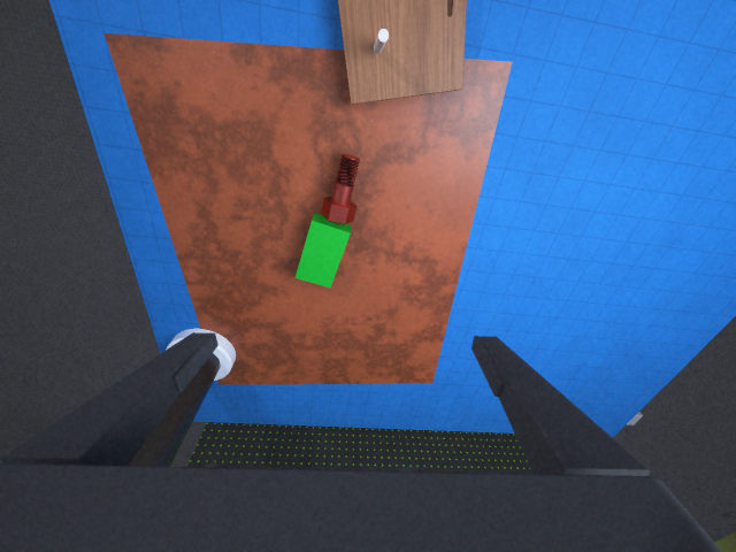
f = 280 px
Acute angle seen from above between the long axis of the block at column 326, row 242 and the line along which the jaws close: 69°
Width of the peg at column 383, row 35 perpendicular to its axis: 0.7 cm
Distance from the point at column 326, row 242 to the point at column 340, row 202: 4.7 cm
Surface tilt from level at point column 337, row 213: 1°
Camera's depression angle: 59°
